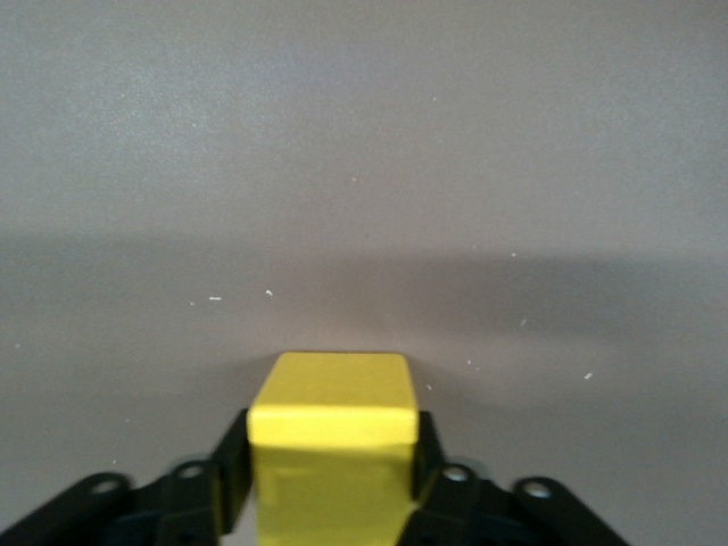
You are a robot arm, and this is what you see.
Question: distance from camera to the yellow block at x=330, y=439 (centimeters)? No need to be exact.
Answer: ~13 centimeters

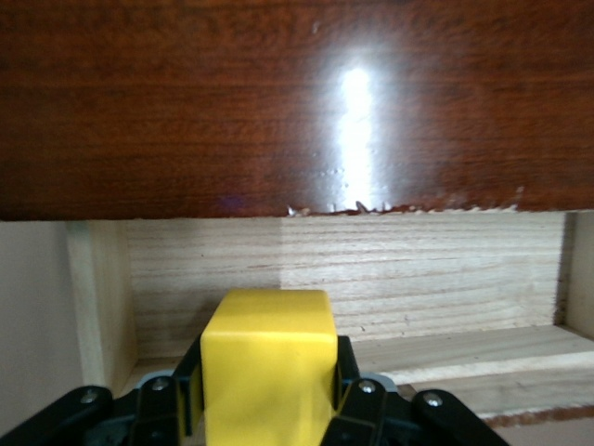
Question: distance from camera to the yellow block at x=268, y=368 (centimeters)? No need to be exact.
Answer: ~13 centimeters

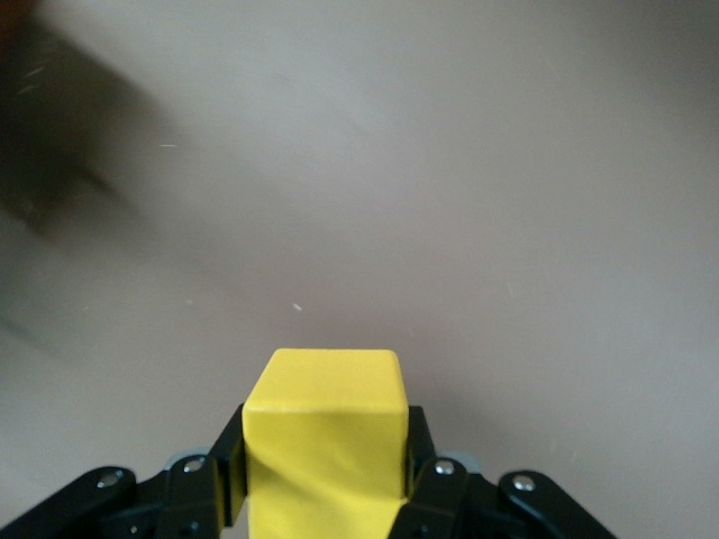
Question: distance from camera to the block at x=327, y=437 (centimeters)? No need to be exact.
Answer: ~13 centimeters

